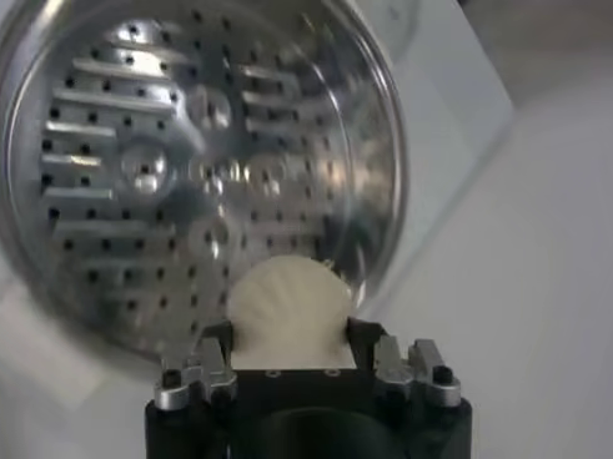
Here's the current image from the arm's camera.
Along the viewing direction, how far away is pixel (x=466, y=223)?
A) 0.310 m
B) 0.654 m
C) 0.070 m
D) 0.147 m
B
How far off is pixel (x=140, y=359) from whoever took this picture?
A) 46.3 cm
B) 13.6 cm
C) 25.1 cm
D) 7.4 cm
C
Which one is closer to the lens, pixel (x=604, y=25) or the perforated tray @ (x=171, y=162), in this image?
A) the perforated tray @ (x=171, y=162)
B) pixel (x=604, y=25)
A
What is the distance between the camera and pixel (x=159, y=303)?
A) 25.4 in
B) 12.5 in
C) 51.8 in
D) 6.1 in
B
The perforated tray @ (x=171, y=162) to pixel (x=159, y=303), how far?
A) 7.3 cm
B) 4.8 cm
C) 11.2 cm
C
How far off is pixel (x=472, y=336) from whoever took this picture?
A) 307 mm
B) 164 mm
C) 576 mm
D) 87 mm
C
